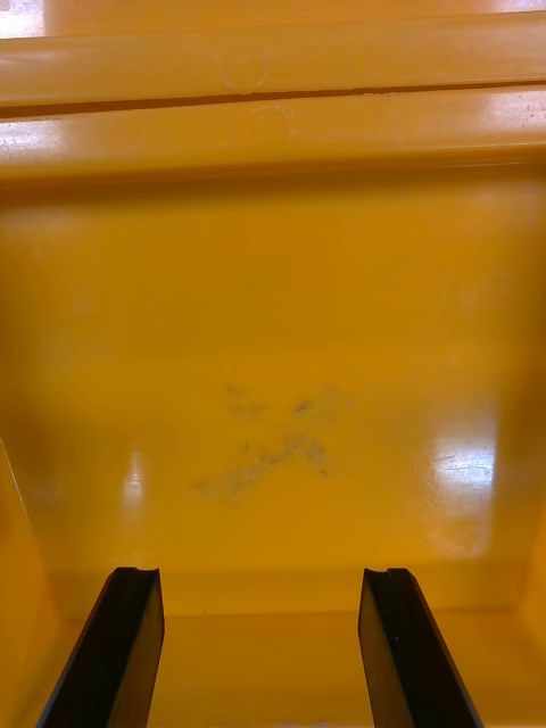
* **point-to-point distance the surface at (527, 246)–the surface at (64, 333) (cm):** 21.5
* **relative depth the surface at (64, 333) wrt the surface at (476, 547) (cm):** -5.5
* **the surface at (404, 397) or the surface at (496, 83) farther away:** surface at (404, 397)
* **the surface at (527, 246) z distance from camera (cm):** 19.7
